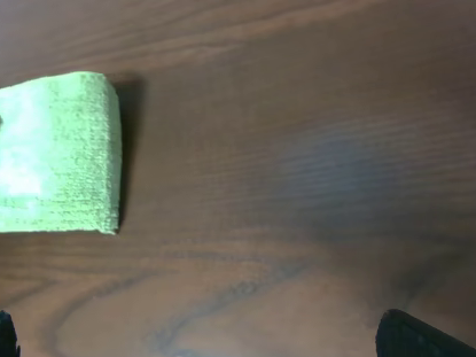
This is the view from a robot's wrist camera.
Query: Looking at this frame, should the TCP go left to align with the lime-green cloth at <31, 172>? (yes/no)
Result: Yes.
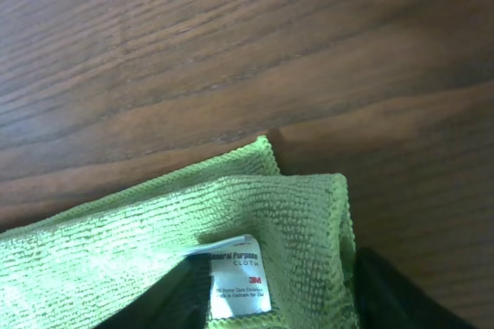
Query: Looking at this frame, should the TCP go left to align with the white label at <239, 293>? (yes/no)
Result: Yes.
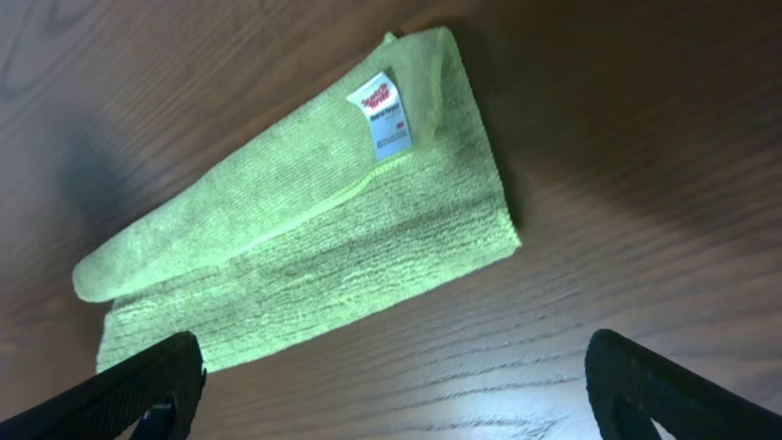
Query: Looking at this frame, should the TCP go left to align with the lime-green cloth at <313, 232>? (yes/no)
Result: Yes.
